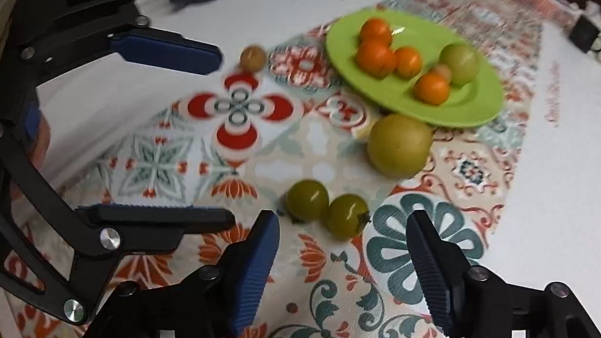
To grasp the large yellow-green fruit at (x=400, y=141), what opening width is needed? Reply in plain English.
Something like 4 centimetres.
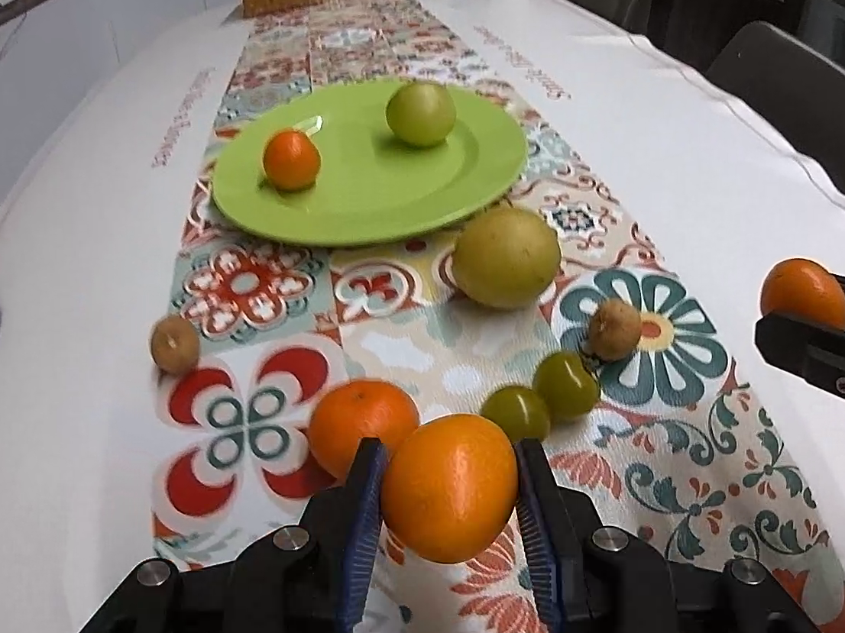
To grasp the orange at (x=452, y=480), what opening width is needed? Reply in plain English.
Something like 3 centimetres.
